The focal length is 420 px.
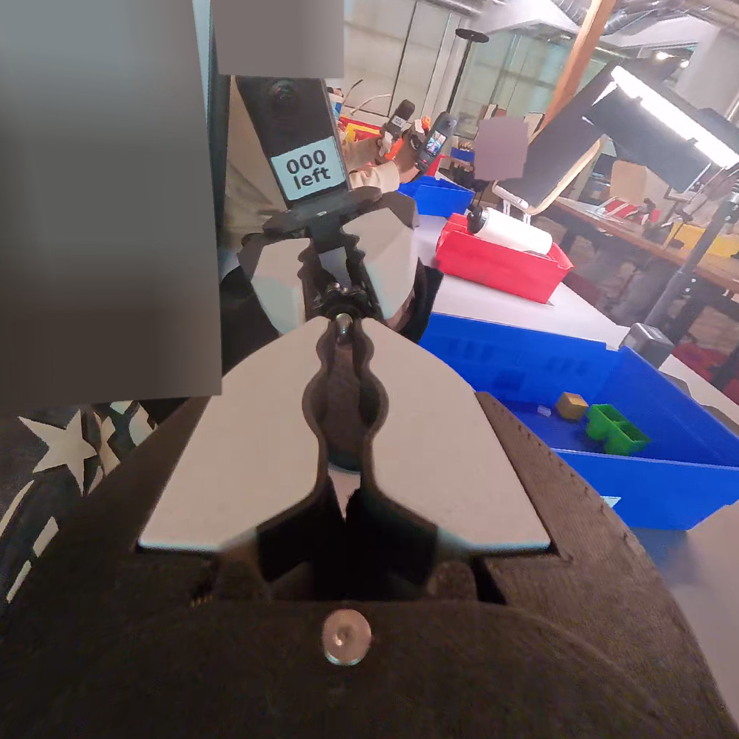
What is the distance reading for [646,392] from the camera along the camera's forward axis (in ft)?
1.712

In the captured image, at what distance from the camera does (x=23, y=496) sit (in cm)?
21.5

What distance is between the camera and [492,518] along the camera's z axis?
0.071 meters

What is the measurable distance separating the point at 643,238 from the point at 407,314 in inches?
104.82

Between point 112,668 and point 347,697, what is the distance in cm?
2.7

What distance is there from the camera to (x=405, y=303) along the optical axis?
0.150 m

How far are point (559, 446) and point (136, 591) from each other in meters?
0.526

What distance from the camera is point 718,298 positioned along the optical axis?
6.599 feet

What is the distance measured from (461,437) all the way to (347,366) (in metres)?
0.386

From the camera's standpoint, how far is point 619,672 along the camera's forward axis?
52 millimetres

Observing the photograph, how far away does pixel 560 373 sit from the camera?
1.834 feet

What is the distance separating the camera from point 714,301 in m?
2.017

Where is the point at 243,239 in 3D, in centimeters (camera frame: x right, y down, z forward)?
(-31.5, -32.4, 99.3)

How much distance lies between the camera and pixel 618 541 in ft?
0.227

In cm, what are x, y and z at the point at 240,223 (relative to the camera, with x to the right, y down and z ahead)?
(-32.5, -36.6, 100.2)

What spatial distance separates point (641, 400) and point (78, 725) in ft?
1.971

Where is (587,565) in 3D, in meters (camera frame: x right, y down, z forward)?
(0.032, 0.029, 0.065)

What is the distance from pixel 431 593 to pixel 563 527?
25 mm
